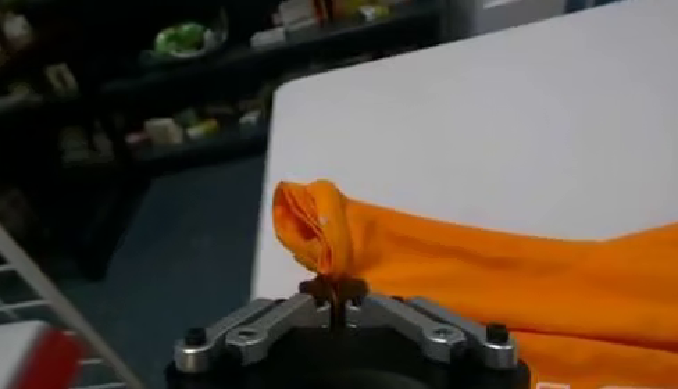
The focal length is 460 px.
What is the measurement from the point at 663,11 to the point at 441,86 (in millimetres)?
270

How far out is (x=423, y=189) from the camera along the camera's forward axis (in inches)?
15.93

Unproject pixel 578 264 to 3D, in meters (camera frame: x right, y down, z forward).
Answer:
(0.149, 0.043, 0.298)

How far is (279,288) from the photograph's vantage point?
0.355 m

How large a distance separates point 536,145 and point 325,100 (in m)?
0.253

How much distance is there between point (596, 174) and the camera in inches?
14.75

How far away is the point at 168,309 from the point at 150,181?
2.602 feet

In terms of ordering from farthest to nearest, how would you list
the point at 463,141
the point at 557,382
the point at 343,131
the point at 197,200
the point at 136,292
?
the point at 197,200 > the point at 136,292 > the point at 343,131 > the point at 463,141 > the point at 557,382

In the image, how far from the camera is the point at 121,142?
1.788 m

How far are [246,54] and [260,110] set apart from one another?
325 millimetres

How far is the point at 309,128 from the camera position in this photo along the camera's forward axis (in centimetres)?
52.4

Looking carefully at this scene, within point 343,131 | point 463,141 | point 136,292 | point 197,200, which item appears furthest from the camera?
point 197,200

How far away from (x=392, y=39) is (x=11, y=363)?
1770mm

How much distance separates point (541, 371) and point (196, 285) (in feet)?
4.460

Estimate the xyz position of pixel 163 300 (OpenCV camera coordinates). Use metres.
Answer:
(-0.576, 0.346, 1.470)

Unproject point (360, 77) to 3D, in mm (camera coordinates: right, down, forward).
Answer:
(27, -152, 593)

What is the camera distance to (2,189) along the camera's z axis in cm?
197.8

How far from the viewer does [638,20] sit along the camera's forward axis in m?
0.542

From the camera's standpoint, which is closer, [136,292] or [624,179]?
[624,179]

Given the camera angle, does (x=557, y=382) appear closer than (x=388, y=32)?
Yes

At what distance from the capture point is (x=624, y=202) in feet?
1.140

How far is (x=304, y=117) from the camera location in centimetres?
54.4

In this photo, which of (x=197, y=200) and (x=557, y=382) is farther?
(x=197, y=200)
